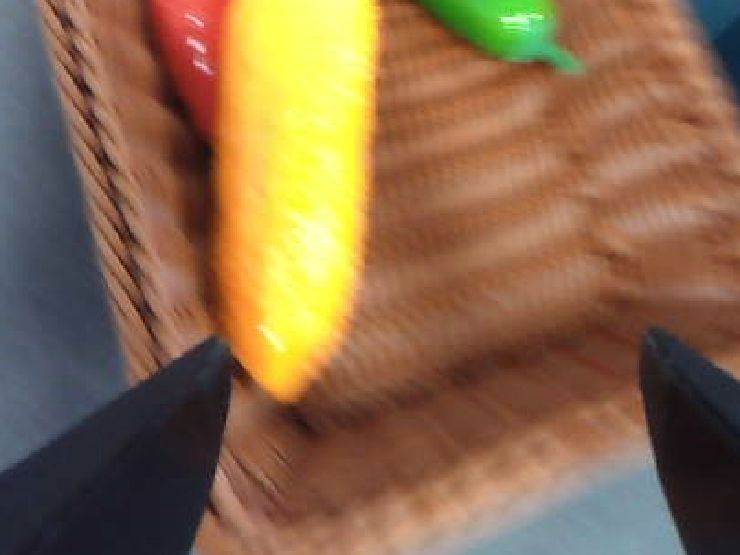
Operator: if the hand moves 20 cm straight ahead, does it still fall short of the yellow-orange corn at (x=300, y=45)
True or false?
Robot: false
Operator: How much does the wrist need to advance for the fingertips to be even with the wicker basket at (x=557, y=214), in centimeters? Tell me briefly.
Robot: 17.6 cm forward.
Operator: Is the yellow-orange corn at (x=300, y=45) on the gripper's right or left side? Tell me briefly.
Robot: Left for the yellow-orange corn at (x=300, y=45).
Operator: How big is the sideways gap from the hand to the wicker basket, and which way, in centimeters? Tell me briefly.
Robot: Roughly 4.3 cm right.
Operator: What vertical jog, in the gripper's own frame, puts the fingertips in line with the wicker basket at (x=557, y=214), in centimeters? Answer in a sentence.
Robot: It's 5.7 cm down in the gripper's frame.
